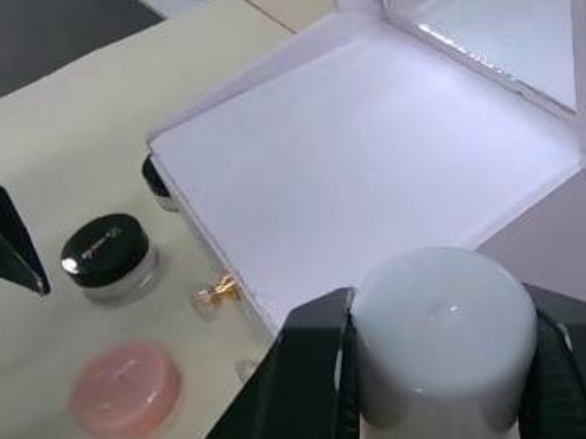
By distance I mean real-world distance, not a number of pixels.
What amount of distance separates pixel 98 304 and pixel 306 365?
0.374 metres

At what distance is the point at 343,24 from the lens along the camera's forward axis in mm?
326

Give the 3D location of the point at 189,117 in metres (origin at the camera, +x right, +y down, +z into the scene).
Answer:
(-0.046, -0.046, 0.314)

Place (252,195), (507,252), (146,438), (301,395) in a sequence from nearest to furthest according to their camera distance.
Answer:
(301,395) < (507,252) < (252,195) < (146,438)

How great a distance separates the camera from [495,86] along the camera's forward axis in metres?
0.258

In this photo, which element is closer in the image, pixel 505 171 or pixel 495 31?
pixel 505 171

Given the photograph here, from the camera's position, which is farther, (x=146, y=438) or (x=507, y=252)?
(x=146, y=438)

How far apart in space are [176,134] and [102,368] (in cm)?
14.4

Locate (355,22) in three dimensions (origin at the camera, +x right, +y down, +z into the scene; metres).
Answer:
(0.031, -0.095, 0.326)

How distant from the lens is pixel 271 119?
11.64 inches

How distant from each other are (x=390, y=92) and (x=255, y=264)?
10.2 cm

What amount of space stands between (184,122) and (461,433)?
0.251 metres

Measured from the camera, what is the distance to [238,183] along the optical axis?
0.268 m

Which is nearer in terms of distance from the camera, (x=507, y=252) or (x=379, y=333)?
(x=379, y=333)

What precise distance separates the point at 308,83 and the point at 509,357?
245mm

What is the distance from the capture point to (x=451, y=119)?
9.97 inches

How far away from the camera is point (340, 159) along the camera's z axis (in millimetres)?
259

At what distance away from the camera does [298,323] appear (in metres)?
0.082

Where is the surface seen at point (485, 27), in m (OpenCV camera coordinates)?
(0.080, -0.079, 0.272)

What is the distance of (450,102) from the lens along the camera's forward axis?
26.2 cm

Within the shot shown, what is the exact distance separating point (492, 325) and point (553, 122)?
0.169m

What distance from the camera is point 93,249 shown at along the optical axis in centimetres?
42.0

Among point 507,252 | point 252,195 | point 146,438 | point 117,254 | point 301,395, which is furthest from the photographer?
point 117,254
